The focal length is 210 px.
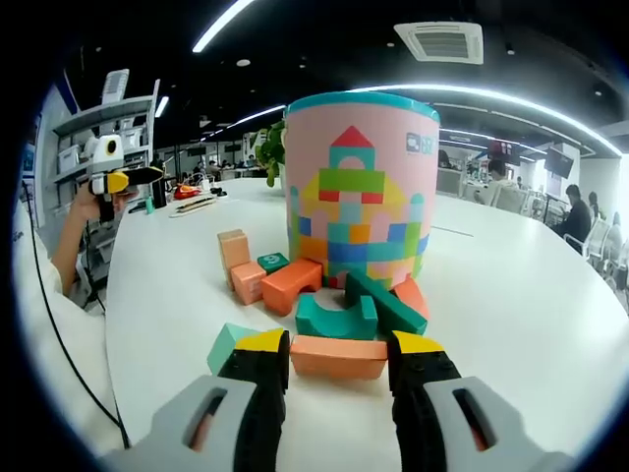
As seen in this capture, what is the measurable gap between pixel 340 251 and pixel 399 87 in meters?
4.34

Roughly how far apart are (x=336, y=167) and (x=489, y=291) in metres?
0.24

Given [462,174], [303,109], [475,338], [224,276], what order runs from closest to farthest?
[475,338] → [303,109] → [224,276] → [462,174]

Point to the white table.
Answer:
(512, 305)

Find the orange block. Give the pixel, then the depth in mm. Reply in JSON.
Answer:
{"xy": [338, 356], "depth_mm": 109}

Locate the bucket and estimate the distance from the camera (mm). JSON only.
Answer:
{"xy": [362, 187], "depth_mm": 179}

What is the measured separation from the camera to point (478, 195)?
88.42 inches

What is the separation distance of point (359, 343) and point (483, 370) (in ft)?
0.37

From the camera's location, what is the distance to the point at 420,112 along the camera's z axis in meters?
0.16

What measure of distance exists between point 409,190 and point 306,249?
4.90 inches

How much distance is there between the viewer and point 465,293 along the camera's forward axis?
0.20 m

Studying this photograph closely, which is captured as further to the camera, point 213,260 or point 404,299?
point 213,260

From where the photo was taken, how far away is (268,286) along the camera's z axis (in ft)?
0.59

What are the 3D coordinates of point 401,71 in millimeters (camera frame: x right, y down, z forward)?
(1210, -2920, 2516)

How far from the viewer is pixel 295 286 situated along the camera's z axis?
0.18 m

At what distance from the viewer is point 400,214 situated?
0.19 m

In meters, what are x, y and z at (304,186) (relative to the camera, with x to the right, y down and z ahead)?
(-0.027, -0.054, 0.201)

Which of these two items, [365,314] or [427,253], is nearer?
[365,314]

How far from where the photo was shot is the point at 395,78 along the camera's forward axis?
280.3 cm

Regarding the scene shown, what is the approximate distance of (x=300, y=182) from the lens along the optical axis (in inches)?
8.03
